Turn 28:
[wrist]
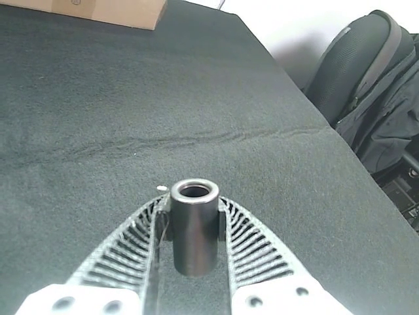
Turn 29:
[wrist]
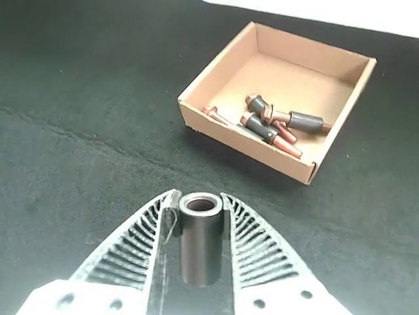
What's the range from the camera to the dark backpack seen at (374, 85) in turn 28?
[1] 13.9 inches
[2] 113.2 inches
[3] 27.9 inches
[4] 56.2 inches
[3]
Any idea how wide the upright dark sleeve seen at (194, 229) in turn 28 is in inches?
0.8 inches.
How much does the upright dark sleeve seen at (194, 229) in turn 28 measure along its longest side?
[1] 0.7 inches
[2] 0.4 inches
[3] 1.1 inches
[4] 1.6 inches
[4]
